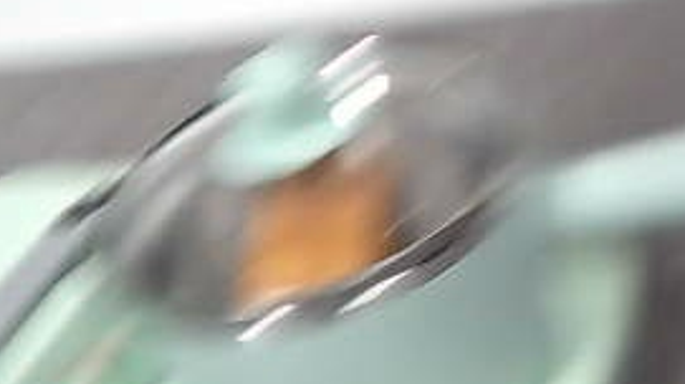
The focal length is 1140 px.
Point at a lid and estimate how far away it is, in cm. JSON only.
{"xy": [339, 178], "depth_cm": 40.7}
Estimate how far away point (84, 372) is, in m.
0.457
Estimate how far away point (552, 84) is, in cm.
68.7
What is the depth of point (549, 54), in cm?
71.6
